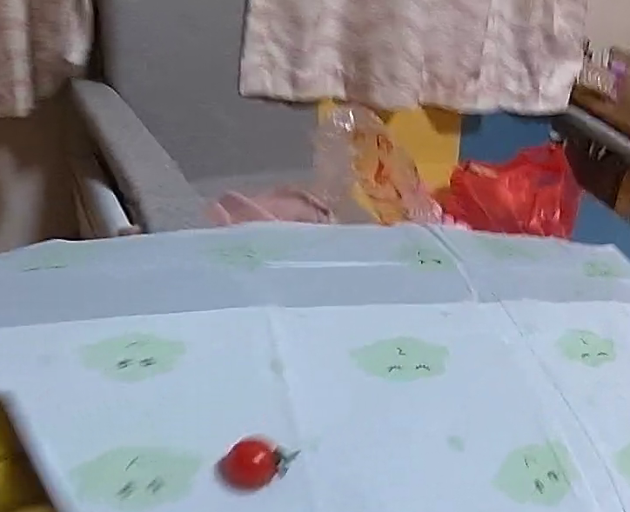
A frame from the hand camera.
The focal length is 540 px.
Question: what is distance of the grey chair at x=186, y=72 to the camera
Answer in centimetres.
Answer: 88.7 cm

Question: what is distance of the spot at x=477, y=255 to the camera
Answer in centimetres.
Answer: 50.2 cm

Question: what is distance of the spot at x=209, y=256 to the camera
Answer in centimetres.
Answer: 43.1 cm

